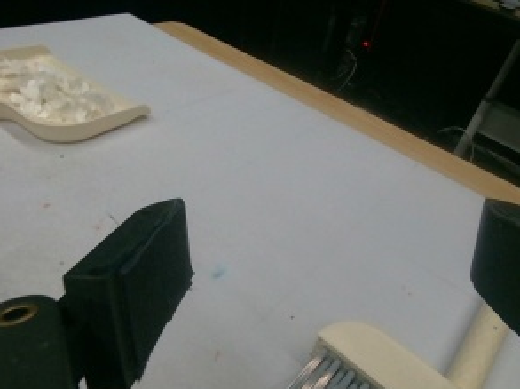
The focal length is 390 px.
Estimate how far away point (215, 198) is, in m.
0.33
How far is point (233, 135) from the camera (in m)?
0.40
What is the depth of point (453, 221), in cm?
36.8
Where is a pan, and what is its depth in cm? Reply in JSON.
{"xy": [31, 91], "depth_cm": 36.1}
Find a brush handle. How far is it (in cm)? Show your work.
Position in the image: (469, 370)
Edge pixels: (464, 343), (494, 357)
Size in pixels = sqrt((494 - 464)^2 + (357 - 343)^2) = 33 px
Physical size: about 2.2 cm
Distance from the camera = focal length * physical size / size in pixels = 390 * 2.2 / 33 = 26.0 cm
